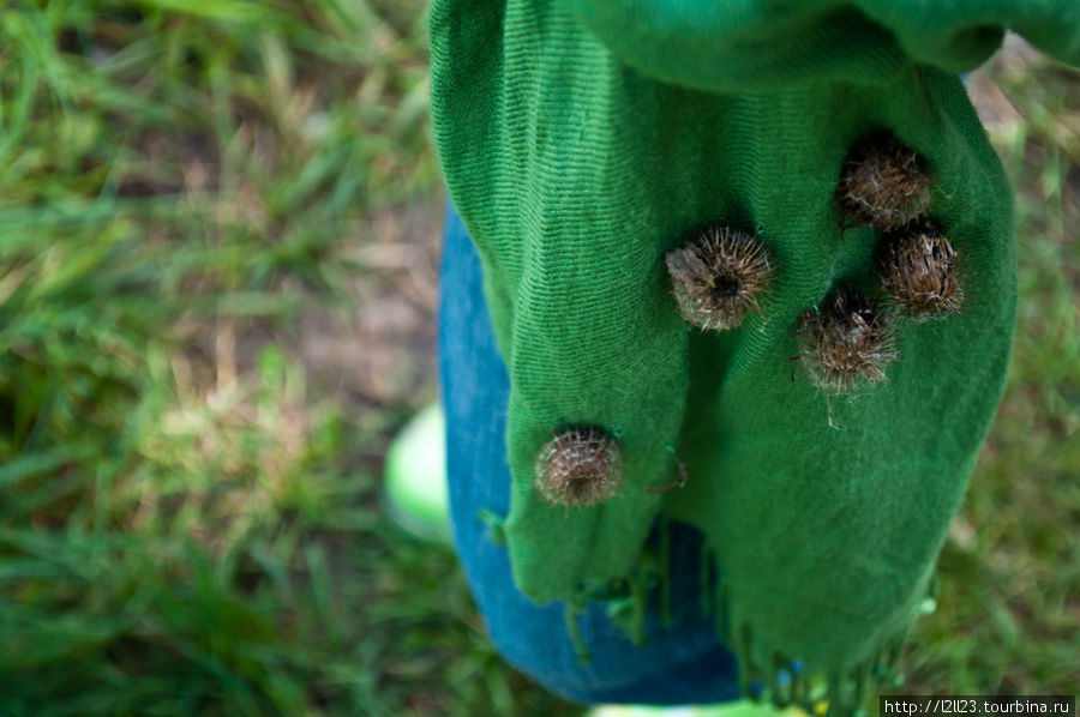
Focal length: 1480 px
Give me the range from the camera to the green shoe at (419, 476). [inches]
26.4 inches
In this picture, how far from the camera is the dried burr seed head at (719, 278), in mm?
343 millimeters
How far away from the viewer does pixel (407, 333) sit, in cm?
75.1 centimeters
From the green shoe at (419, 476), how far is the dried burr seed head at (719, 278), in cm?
34.9 centimeters
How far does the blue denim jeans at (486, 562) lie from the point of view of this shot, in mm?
469 millimeters
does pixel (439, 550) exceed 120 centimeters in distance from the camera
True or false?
False
